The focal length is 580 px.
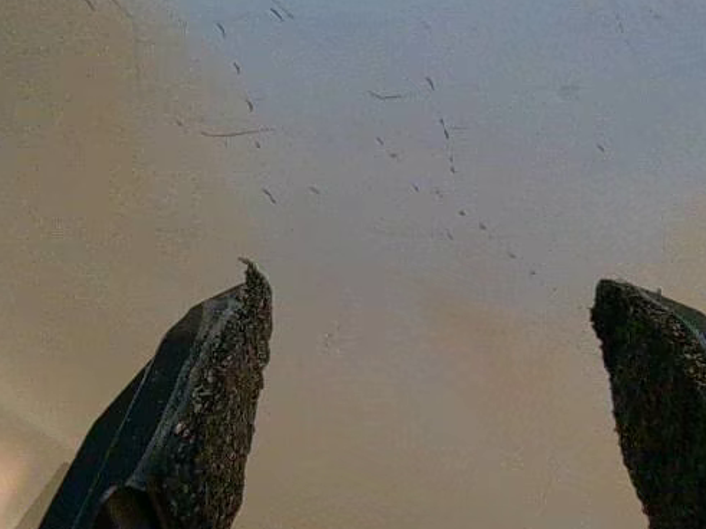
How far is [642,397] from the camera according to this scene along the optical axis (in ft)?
0.306

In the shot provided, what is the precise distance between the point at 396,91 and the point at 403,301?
85 mm

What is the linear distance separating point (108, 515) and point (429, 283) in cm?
14.3

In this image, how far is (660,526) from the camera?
0.088 m

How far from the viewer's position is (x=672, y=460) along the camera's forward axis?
0.084 m

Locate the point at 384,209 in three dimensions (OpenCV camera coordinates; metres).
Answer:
(0.010, -0.018, 0.182)

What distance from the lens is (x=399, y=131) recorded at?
0.158 meters

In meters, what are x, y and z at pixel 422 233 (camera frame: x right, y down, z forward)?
(0.022, -0.010, 0.184)

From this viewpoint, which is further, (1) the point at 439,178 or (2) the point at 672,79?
(1) the point at 439,178

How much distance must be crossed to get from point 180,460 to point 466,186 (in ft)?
0.376

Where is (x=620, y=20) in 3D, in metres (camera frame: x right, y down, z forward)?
(0.055, -0.050, 0.114)

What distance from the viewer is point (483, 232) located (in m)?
0.173

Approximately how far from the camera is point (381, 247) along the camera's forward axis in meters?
0.195

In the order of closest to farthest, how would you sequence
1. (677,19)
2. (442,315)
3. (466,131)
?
(677,19) < (466,131) < (442,315)

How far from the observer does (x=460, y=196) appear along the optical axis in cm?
16.7

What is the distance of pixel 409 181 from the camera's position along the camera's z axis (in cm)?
17.0

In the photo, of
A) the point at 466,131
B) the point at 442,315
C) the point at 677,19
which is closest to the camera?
the point at 677,19

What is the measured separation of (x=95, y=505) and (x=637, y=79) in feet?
0.409

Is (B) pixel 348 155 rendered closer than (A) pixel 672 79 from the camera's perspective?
No

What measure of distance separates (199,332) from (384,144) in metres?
0.091

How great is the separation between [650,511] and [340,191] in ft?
0.402

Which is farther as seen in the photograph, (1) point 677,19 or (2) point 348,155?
(2) point 348,155

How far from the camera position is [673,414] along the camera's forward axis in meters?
0.083
